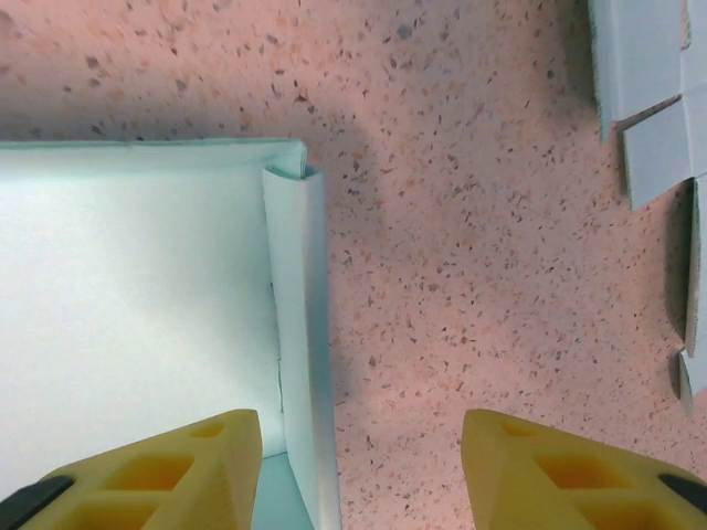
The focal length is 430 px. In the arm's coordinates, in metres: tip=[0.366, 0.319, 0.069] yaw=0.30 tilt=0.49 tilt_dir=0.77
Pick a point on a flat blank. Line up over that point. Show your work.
Flat blank: at (652, 88)
Spot straight below the gripper: (336, 399)
Gap right in the image ≈ 0.160 m
Gap up in the image ≈ 0.084 m
Image right, in the arm's axes = (cos(yaw), sin(yaw)) = (cos(0.30), sin(0.30)) = (0.955, 0.296)
Image up, in the arm's axes = (-sin(yaw), cos(yaw)) = (-0.296, 0.955)
Move = gap right * image right + gap up * image up = 0.160 * (0.955, 0.296) + 0.084 * (-0.296, 0.955) = (0.128, 0.128) m
Goal = tip + move = (0.366, 0.319) + (0.128, 0.128) = (0.494, 0.447) m
Distance to move = sqrt(0.128^2 + 0.128^2) = 0.181 m
Lined up before the move (within 0.02 m)? 0.181 >= 0.02, so no
